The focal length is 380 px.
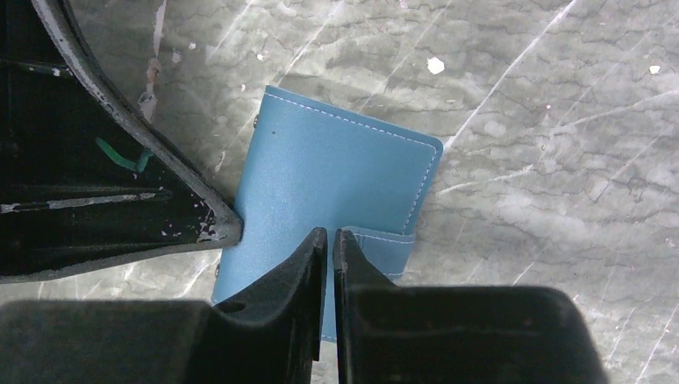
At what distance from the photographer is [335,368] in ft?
0.685

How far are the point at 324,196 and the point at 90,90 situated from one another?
0.293ft

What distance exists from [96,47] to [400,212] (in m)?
0.149

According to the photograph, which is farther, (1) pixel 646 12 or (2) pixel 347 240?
(1) pixel 646 12

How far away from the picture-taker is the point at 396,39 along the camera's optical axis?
6.36 inches

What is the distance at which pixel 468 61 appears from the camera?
164 mm

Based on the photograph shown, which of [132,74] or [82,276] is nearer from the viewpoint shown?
[132,74]

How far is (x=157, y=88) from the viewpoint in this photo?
0.167 m

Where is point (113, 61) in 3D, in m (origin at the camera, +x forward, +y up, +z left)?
(0.164, 0.056, 0.097)

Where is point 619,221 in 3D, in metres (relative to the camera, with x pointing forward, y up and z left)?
(0.184, -0.015, -0.139)

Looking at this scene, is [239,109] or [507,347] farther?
[239,109]

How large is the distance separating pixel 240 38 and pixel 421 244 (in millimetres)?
126

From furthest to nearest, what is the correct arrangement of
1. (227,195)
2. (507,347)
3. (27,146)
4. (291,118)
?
(227,195) → (291,118) → (27,146) → (507,347)

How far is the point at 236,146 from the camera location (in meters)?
0.175

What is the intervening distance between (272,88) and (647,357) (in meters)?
0.247

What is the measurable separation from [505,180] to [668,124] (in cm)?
7.8

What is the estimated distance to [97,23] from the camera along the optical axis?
160mm

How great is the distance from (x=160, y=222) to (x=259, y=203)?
40 millimetres

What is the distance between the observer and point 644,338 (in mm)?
204

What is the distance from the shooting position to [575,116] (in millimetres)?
170

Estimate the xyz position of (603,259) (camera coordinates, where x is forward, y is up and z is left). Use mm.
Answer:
(190, -34, -135)

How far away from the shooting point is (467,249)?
0.189 meters

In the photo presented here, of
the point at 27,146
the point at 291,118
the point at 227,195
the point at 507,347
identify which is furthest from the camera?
the point at 227,195
